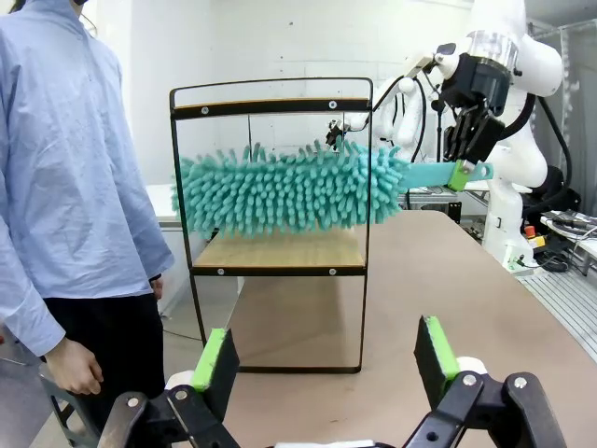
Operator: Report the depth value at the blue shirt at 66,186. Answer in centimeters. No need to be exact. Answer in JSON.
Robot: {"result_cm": 43}
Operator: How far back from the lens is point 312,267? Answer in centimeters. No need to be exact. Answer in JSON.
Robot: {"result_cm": 37}
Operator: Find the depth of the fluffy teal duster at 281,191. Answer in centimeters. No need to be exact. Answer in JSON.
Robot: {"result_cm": 38}
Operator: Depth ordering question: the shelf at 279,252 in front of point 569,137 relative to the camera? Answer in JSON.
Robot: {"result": true}
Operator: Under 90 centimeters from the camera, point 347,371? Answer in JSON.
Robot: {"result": true}
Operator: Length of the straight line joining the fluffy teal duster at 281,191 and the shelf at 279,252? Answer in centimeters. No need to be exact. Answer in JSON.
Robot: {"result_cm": 8}
